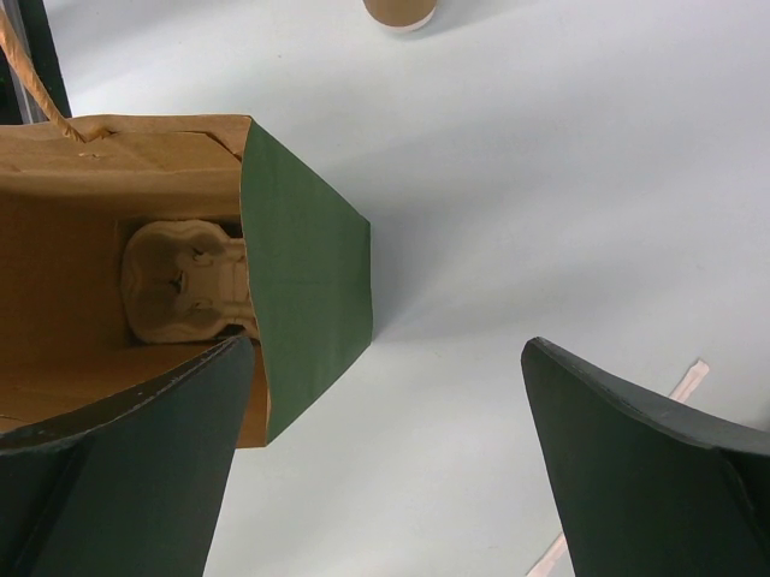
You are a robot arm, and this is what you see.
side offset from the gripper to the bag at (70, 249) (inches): left by 9.6
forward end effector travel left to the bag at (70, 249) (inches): 6.6
